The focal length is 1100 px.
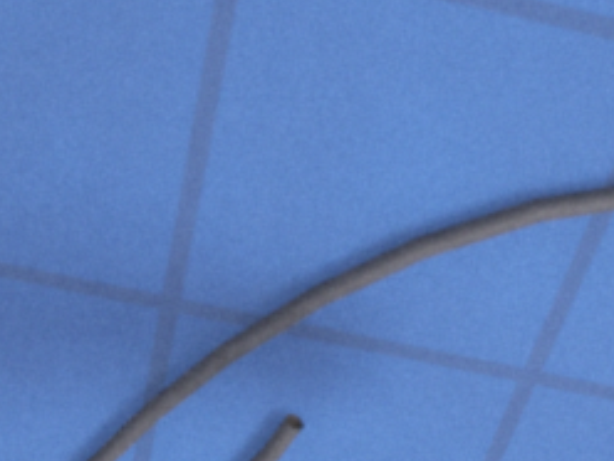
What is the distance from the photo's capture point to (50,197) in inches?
5.77

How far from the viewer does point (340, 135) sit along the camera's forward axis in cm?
13.9

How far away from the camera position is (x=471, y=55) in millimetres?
133

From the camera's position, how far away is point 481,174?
141 millimetres

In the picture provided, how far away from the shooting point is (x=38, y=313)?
157 mm

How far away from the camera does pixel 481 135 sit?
138 mm

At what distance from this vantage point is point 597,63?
0.132 meters

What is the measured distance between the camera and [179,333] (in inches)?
6.22

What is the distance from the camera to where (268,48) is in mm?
133
